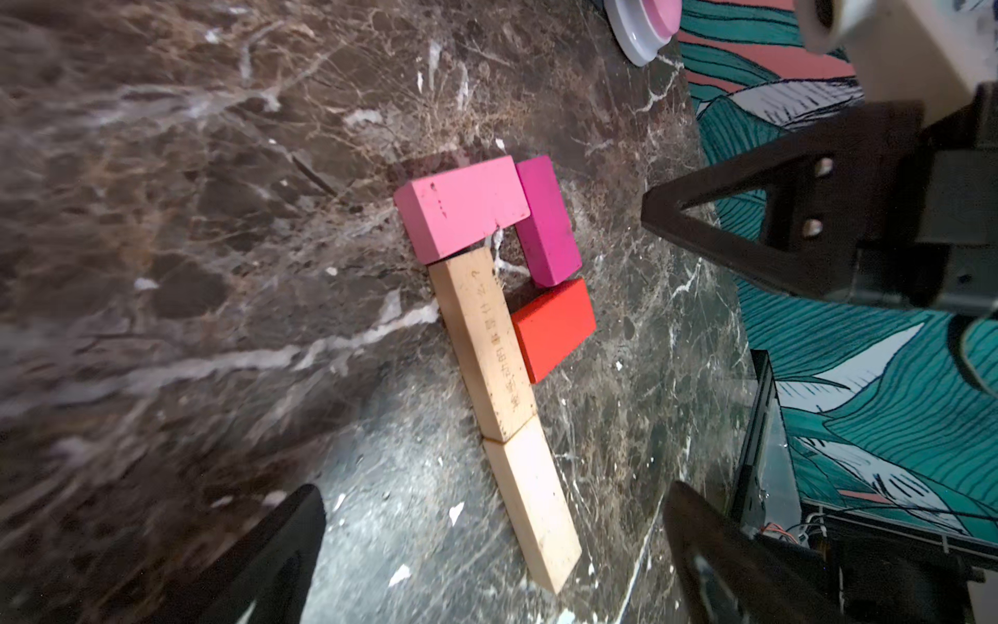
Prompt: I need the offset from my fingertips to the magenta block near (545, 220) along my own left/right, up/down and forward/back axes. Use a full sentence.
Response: I can touch the magenta block near (545, 220) with my fingertips by moving 28 mm to the right, 42 mm up and 115 mm forward.

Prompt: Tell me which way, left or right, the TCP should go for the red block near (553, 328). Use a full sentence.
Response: In the photo, the red block near (553, 328) is found to the right of the gripper.

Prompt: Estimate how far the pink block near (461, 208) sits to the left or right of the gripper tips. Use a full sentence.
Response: The lateral move that lines the hand up with the pink block near (461, 208) is 12 mm to the left.

